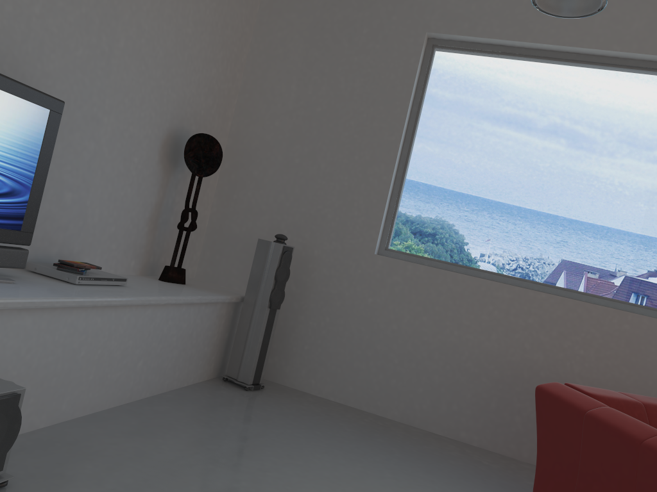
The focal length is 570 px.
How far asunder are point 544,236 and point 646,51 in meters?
1.46

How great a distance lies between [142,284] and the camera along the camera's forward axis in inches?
146

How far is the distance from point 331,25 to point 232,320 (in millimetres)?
2556

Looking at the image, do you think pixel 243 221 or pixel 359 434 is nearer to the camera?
pixel 359 434

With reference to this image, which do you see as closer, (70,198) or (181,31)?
(70,198)

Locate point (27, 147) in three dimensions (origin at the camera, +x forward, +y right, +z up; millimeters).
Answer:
(2721, -1441, 474)

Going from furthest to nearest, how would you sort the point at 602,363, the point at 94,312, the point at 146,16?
the point at 602,363 → the point at 146,16 → the point at 94,312

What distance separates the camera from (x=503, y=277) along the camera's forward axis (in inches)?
168

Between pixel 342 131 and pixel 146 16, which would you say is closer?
pixel 146 16

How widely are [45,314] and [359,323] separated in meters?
2.44

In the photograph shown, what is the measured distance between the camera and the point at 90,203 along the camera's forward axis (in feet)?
11.6

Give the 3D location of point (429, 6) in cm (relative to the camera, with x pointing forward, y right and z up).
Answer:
(450, 80, 189)

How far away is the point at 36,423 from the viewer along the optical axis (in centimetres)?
267

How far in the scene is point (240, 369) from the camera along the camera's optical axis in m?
4.23

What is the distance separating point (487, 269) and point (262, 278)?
5.60ft

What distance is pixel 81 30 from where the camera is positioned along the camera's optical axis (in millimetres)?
3181

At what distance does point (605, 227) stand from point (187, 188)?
125 inches

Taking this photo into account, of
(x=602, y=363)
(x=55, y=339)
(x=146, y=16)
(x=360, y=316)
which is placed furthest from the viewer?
(x=360, y=316)

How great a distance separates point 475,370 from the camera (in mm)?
4174

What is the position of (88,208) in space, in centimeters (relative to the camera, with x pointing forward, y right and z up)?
(354, -149, 23)

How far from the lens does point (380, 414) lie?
14.3ft

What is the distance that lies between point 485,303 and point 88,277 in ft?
8.89

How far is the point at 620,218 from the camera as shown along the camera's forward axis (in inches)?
161
